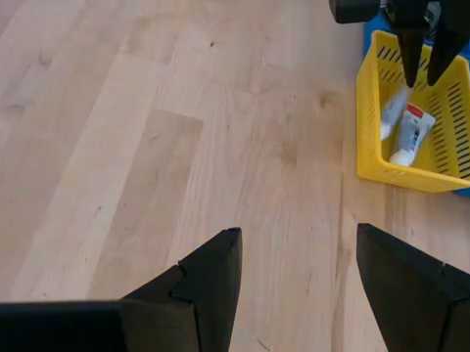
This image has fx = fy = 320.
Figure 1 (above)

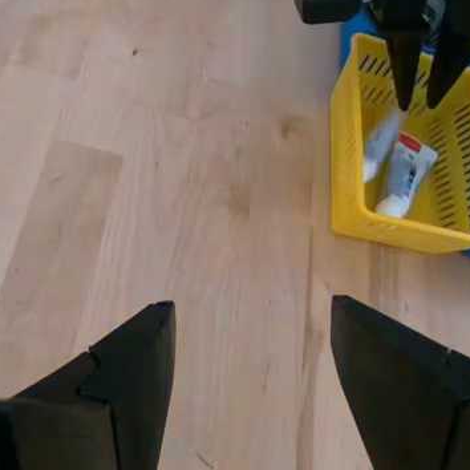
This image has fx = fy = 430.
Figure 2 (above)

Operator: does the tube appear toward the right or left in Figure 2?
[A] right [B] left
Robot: A
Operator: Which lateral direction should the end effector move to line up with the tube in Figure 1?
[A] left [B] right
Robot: B
